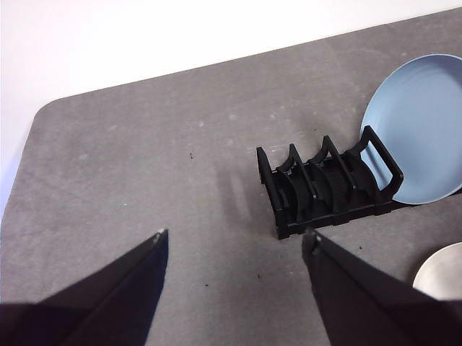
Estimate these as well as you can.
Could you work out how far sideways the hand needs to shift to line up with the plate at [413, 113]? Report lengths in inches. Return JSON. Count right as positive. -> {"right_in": 10.1}
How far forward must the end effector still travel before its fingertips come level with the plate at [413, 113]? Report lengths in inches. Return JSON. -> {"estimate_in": 14.3}
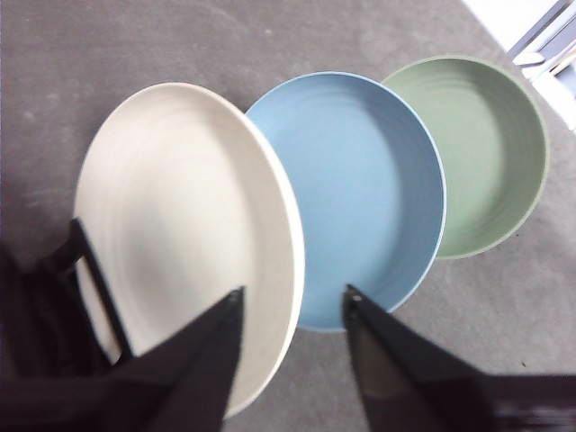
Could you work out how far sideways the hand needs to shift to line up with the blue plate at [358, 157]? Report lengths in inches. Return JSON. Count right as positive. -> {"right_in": 2.0}
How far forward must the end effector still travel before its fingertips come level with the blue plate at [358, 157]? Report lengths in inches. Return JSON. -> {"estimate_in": 8.2}
